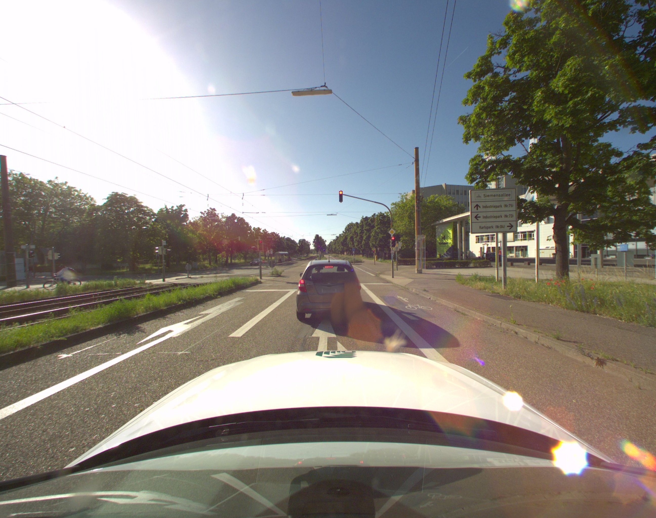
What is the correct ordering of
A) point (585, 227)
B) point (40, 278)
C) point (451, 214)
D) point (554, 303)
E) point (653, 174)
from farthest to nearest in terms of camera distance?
point (451, 214) > point (40, 278) > point (585, 227) > point (653, 174) > point (554, 303)

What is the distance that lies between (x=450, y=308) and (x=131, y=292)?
14.9 m

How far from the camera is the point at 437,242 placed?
5244 centimetres

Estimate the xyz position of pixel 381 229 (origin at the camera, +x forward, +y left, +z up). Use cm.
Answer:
(6625, -1312, 756)

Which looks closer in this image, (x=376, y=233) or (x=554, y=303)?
(x=554, y=303)

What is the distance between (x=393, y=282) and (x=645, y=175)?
1092cm

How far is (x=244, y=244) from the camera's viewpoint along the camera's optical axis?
69.1 metres

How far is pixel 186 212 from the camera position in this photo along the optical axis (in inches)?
1780

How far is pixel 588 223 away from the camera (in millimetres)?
10748

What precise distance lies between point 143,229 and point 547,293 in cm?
4779

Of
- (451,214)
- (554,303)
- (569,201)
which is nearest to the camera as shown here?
(554,303)

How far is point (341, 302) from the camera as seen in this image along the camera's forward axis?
579cm

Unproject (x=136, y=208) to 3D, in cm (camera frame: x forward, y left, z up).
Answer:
(4002, 3193, 797)

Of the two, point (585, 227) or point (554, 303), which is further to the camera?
point (585, 227)

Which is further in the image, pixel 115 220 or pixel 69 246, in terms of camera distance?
pixel 69 246

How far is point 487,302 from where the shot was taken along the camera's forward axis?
25.1ft

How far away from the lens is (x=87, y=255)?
35.5 meters

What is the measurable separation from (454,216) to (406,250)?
11695 mm

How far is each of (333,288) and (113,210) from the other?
46950 millimetres

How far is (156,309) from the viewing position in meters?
6.98

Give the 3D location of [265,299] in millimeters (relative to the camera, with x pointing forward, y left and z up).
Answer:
(9433, 2592, -1592)

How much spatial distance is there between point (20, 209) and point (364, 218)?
71482 millimetres

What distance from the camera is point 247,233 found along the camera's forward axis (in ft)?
262
